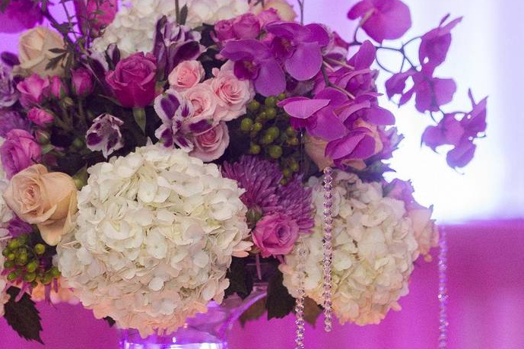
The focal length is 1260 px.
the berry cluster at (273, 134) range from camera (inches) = 47
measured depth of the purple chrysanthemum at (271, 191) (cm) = 118
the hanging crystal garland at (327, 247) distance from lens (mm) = 1183
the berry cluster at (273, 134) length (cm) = 8
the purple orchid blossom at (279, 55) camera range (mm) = 1148
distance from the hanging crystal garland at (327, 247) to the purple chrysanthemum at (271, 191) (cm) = 8
